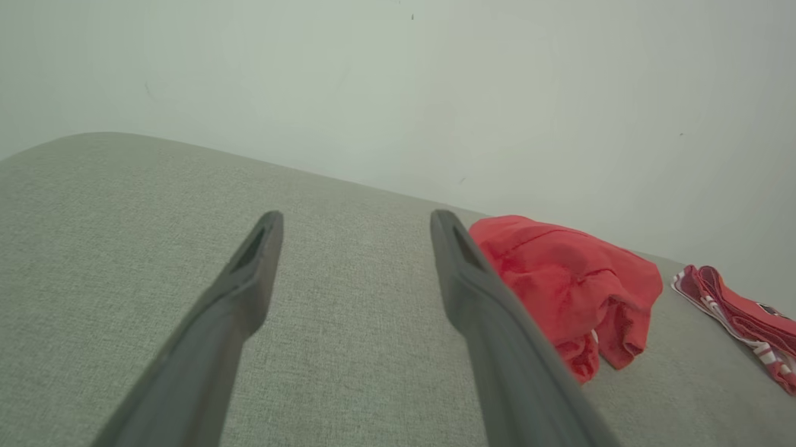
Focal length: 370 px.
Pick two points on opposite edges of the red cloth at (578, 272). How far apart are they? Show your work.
Physical size ≈ 13.8 cm
Edge pixels: (541, 223), (639, 353)
Apparent size = √((639 − 541)² + (353 − 223)²) = 163 px
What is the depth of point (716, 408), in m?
0.297
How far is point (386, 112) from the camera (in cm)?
67.0
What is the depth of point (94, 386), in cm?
19.7
